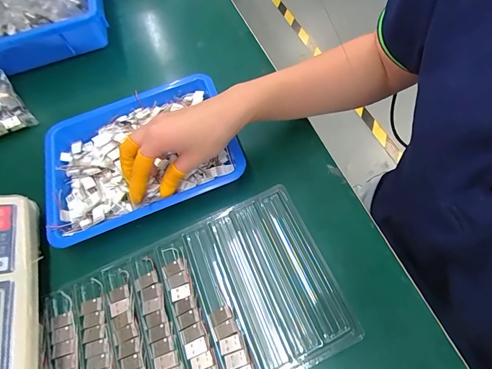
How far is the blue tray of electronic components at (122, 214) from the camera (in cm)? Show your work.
Endpoints: (45, 214), (237, 139)
Actual size: about 24.5 cm
Size in the image = sqrt((237 - 45)^2 + (214 - 139)^2) = 206 px
Focal length: about 330 px
Depth = focal length * actual size / size in the image = 330 * 24.5 / 206 = 39.2 cm
